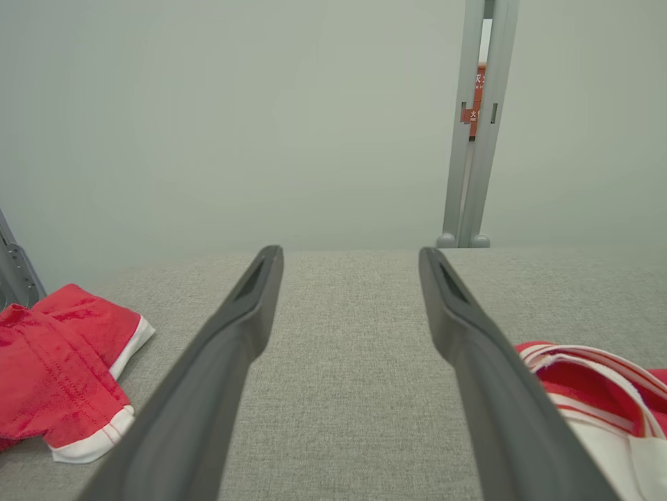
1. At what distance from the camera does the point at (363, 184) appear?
In this image, the depth of the point at (363, 184) is roughly 673 mm.
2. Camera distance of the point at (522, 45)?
From where the picture was taken, the point at (522, 45) is about 534 mm away.
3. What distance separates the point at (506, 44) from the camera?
The z-distance from the camera to the point at (506, 44) is 536 mm.
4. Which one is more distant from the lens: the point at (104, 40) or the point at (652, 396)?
Comparing the point at (652, 396) and the point at (104, 40), the more distant object is the point at (104, 40).
